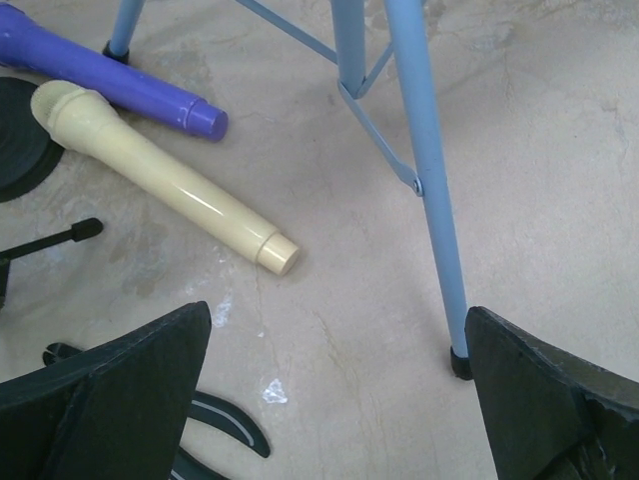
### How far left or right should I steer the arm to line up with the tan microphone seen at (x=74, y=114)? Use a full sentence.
Lining my fingers up with the tan microphone seen at (x=74, y=114) takes a sideways move of 20.3 centimetres left.

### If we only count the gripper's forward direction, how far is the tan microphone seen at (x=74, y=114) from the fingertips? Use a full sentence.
Counting only the direction the gripper points, the tan microphone seen at (x=74, y=114) is ahead of the jaw tips by 20.1 centimetres.

